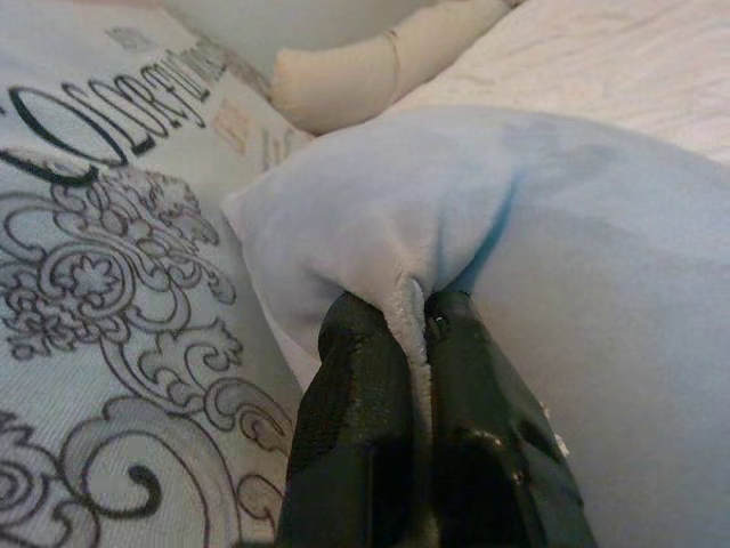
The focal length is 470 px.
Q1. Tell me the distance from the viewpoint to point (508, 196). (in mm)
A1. Approx. 116 mm

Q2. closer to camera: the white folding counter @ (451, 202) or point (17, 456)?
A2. I can't answer that: there isn't a white folding counter in the photo.

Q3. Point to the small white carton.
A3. I can't answer that: there isn't a small white carton in the photo.

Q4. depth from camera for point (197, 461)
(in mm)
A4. Approx. 134 mm

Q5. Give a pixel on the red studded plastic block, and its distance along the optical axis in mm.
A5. I'd need a view that shows the red studded plastic block, and this one doesn't.

